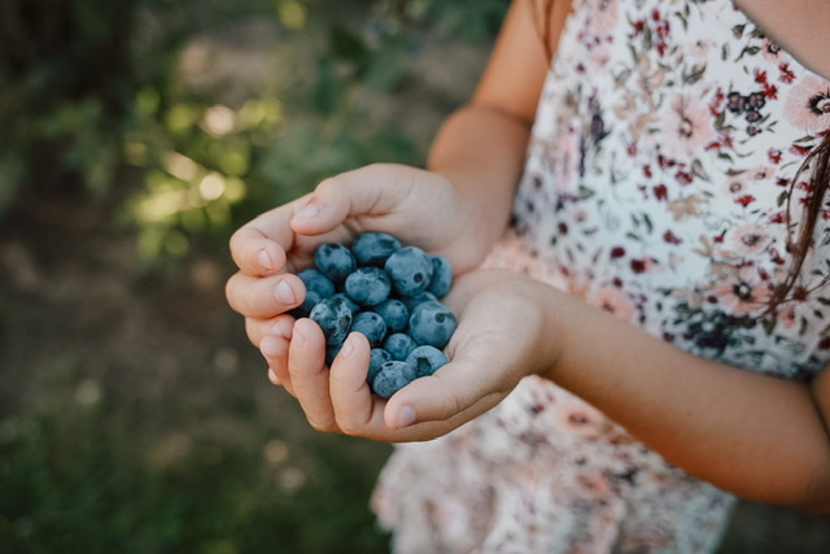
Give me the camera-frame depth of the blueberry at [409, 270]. I'd say 28.9 centimetres.
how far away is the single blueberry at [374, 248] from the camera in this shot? The single blueberry at [374, 248] sits about 29.9 centimetres away.
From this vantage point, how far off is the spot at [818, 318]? Roughly 28.4 centimetres from the viewpoint.
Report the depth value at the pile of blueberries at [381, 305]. Roughly 29.3 centimetres.
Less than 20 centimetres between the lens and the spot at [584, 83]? no
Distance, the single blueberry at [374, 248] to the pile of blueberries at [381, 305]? 2.0 centimetres
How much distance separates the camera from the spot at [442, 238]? Roughly 31.6 centimetres.
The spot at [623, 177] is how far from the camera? Around 30.6 centimetres.
